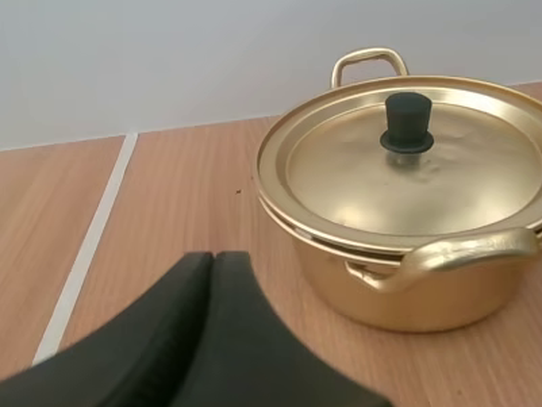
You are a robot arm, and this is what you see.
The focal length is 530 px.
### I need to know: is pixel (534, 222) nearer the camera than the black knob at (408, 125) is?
yes

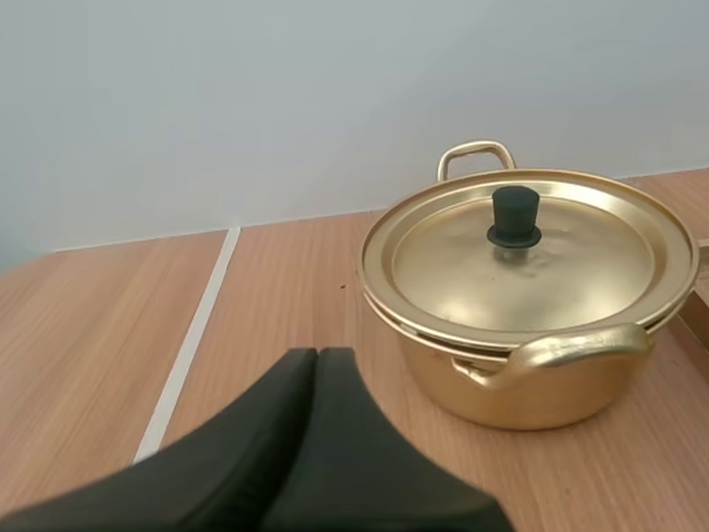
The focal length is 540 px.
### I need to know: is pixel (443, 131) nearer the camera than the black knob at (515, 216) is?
no

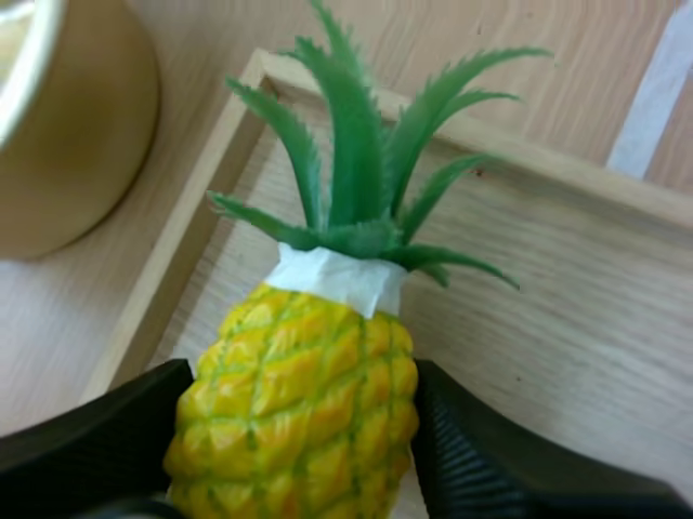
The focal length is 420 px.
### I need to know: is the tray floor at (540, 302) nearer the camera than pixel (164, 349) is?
yes

